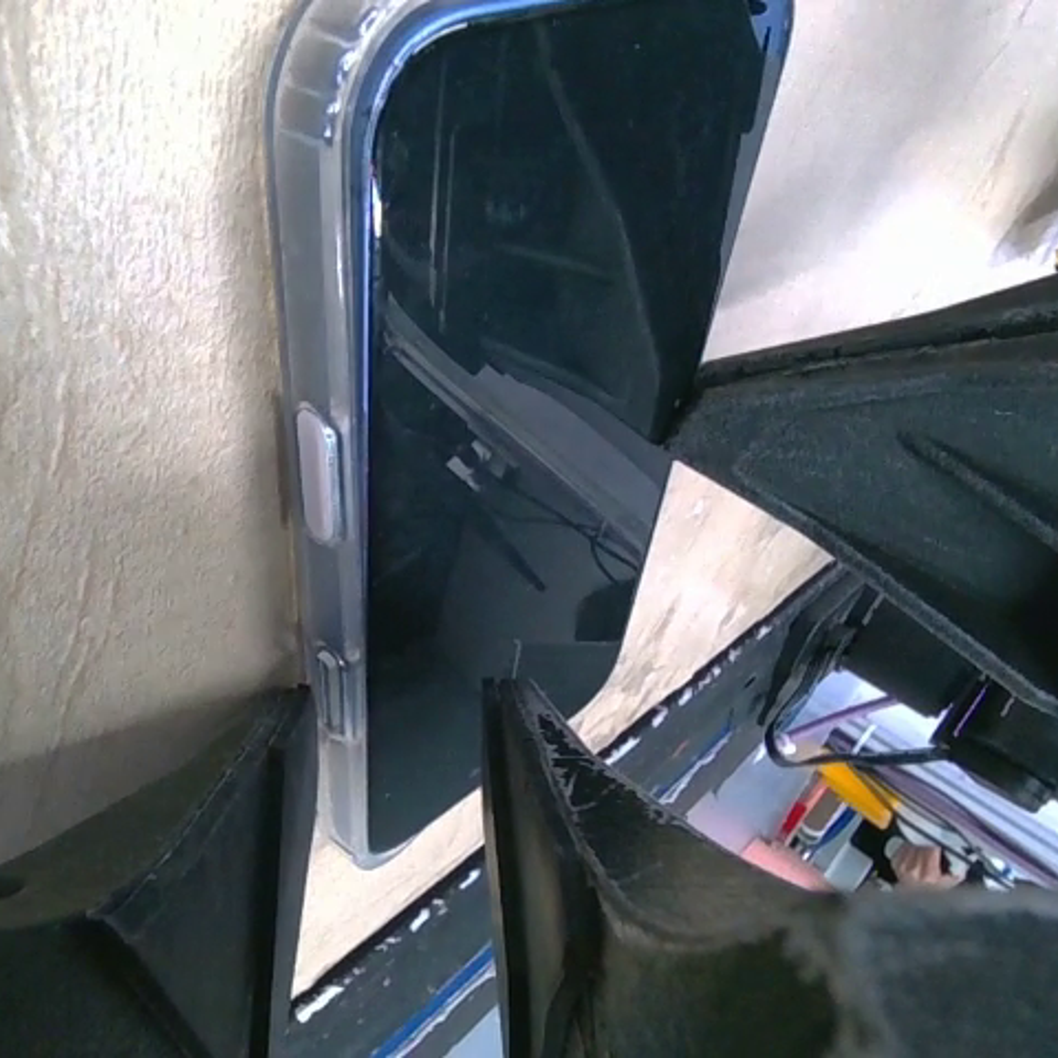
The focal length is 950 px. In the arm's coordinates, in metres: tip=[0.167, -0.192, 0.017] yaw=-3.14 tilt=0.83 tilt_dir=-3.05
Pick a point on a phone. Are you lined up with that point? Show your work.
Phone: at (512, 137)
Where the gripper would land if lowered straight down: (403, 698)
Offset right in the image: about 0.020 m
Offset up in the image: about 0.081 m
Image right, in the arm's axes = (cos(yaw), sin(yaw)) = (cos(-3.14), sin(-3.14)) = (-1.000, -0.002)
Image up, in the arm's axes = (-sin(yaw), cos(yaw)) = (0.002, -1.000)
Move = offset right * image right + offset up * image up = 0.020 * (-1.000, -0.002) + 0.081 * (0.002, -1.000) = (-0.020, -0.081) m
New position = tip + move = (0.167, -0.192) + (-0.020, -0.081) = (0.147, -0.273) m
Distance to move = sqrt((-0.020)^2 + (-0.081)^2) = 0.083 m
Lined up (within 0.02 m)? 0.083 >= 0.02, so no
